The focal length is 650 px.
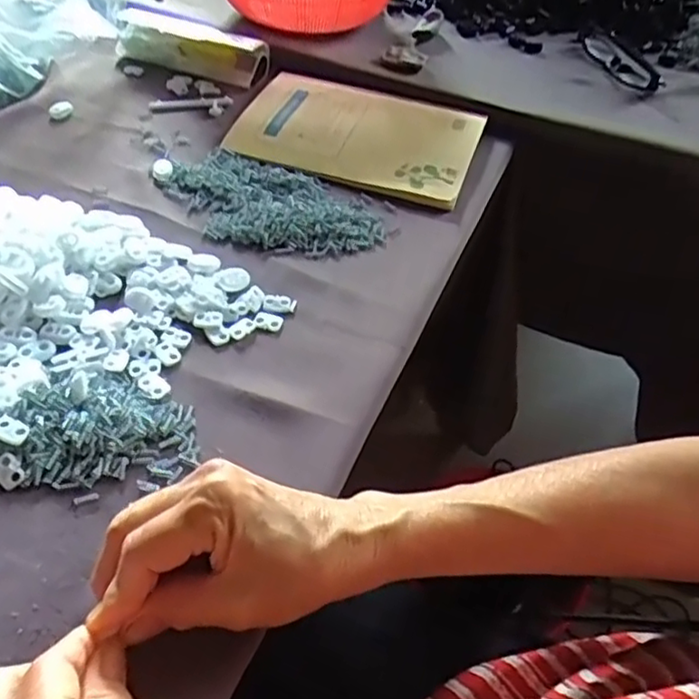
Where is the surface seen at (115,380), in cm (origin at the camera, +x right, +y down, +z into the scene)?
(-13.7, 1.8, 38.2)

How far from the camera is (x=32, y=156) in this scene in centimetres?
54.1

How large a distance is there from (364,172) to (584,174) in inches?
9.10

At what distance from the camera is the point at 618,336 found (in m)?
0.78

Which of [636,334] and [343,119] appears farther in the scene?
[636,334]

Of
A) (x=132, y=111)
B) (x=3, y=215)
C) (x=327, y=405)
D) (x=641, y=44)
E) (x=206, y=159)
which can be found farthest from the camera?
(x=641, y=44)

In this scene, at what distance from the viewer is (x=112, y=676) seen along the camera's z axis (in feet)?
0.87

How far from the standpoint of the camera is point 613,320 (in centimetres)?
76.2

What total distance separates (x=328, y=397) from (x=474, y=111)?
368 mm

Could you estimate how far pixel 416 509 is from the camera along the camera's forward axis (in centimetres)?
30.2

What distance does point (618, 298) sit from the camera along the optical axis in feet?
2.42

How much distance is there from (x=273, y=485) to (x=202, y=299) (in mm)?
180

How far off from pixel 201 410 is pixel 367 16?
0.53 m

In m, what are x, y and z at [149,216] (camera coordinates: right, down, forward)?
(-0.151, -0.100, 0.494)

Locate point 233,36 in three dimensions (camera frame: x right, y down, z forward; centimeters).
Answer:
(-11.7, -31.3, 65.4)

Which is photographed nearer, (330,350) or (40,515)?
(40,515)

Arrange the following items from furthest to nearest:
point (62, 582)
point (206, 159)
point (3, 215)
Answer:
point (206, 159)
point (3, 215)
point (62, 582)

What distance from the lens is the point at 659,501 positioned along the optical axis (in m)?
0.31

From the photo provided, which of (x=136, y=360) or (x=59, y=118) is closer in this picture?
(x=136, y=360)

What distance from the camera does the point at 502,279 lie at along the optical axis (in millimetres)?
779

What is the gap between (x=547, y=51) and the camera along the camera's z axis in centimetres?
71.8

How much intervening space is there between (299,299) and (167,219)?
0.431ft

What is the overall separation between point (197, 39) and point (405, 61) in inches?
8.14
